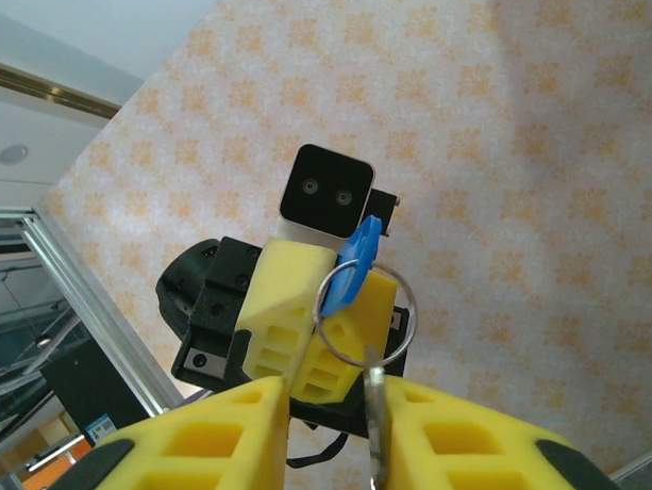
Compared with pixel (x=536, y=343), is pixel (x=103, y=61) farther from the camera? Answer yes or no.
Yes.
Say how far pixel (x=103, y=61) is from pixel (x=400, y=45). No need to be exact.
1986mm.
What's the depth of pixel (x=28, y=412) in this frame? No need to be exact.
4645mm.
